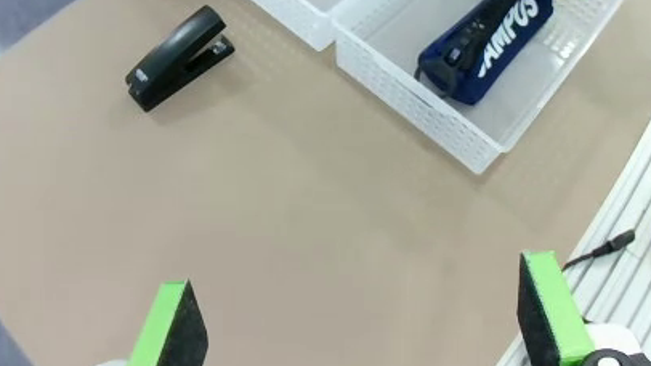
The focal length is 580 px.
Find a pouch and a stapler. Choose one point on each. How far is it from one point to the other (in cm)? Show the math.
Pouch: pixel (493, 29), depth: about 55.7 cm
Stapler: pixel (180, 58), depth: about 56.1 cm
Gap across the image: about 31.1 cm
Depth gap = 56.1 - 55.7 = 0.4 cm
Total distance = sqrt(gap across the image^2 + depth gap^2) = sqrt(31.1^2 + 0.4^2) = 31.1 cm
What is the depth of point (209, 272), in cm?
49.9
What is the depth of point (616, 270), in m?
0.659
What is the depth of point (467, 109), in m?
0.600
